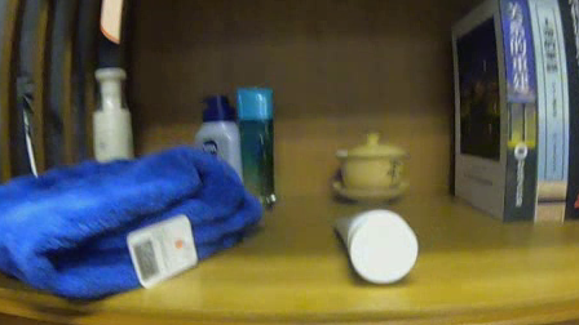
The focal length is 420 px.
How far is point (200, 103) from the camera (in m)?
0.547
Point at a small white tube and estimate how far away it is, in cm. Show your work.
Position in the image: (378, 236)
Endpoints: (350, 257), (411, 230)
Apparent span = √((411 - 350)² + (257 - 230)²) = 67 px
True span ≈ 3.9 cm
Depth = focal length × true span / apparent span = 420 × 3.9 / 67 = 24.4 cm
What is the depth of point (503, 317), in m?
0.196
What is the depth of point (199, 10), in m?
0.518
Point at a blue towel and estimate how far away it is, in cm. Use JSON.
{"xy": [51, 223], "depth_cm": 18.8}
